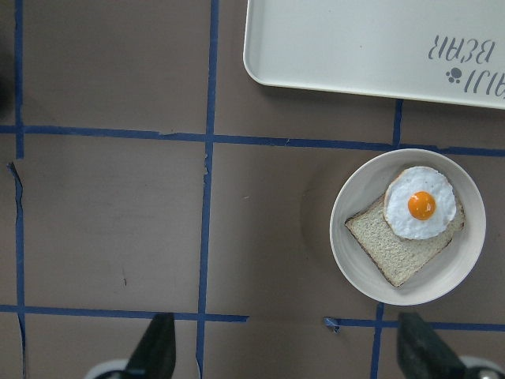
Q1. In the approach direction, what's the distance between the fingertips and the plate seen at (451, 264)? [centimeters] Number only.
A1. 31.1

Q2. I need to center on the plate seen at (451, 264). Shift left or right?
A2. right

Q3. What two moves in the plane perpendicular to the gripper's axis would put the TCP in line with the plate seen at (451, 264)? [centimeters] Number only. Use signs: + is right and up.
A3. [24.6, -7.3]

